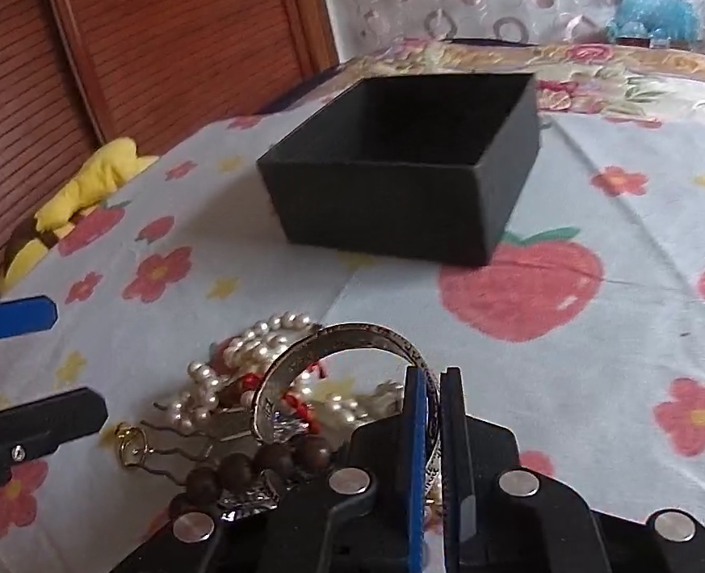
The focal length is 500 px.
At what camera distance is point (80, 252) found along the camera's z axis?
1.267 feet

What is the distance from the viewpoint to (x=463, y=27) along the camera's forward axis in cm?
197.9

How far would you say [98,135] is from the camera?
89.7cm

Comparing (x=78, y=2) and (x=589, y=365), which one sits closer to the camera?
(x=589, y=365)

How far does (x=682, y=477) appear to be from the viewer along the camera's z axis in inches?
5.20

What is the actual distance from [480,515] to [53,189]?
103.7 cm

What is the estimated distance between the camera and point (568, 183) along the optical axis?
27.5 cm

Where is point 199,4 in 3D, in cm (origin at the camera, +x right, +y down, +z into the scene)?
(-39.5, -66.5, 102.7)

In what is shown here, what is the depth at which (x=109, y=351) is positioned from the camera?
27.1cm

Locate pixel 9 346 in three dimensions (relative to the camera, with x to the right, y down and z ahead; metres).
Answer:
(-0.262, 0.048, 0.309)

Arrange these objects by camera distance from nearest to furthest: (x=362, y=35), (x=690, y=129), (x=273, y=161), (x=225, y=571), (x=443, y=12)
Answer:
1. (x=225, y=571)
2. (x=273, y=161)
3. (x=690, y=129)
4. (x=443, y=12)
5. (x=362, y=35)

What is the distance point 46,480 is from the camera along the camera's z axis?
0.678 feet

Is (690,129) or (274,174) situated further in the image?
(690,129)

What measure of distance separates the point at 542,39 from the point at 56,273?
2085 mm

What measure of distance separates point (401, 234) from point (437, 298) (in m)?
0.04

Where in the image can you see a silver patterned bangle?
[307,363]

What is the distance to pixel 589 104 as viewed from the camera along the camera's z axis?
38.16 inches

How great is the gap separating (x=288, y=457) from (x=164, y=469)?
82mm
